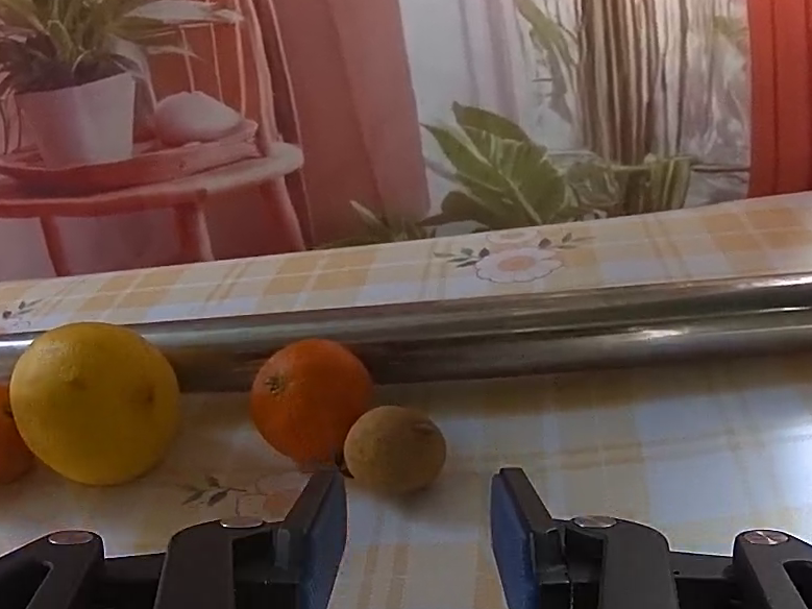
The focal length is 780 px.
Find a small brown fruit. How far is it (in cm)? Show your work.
Position in the image: (395, 447)
Edge pixels: (348, 432), (442, 469)
Apparent size = √((442 - 348)² + (469 - 432)²) = 101 px
Physical size ≈ 2.9 cm
Distance from the camera = focal length · physical size / apparent size = 780 · 2.9 / 101 = 22.4 cm
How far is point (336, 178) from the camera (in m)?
0.704
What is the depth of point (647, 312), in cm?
25.1
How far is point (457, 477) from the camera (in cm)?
22.9
